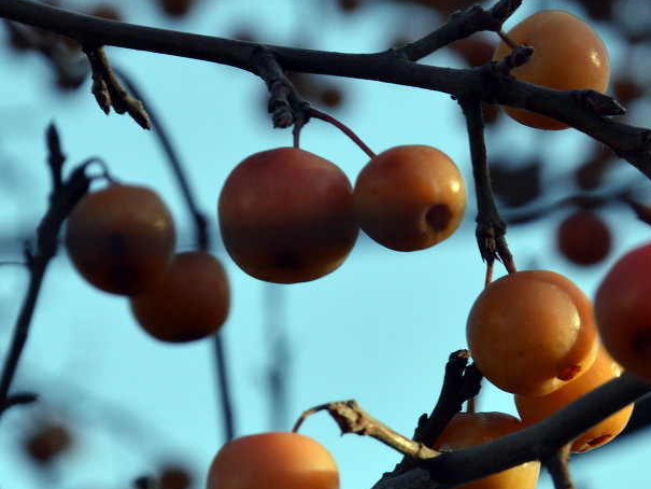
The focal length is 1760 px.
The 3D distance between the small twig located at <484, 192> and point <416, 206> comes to twelve millimetres.
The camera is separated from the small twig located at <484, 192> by two hundred sixty-six millimetres.
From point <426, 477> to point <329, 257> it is fifty-five millimetres.
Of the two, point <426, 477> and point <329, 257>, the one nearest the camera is point <426, 477>.
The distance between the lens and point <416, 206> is two hundred seventy-one millimetres.
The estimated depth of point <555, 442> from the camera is two hundred thirty millimetres.
